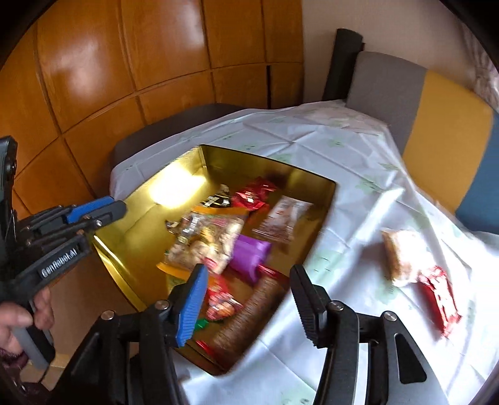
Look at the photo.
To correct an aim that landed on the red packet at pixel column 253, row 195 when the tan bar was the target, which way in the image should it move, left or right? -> right
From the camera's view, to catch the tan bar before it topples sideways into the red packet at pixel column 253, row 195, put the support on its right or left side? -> left
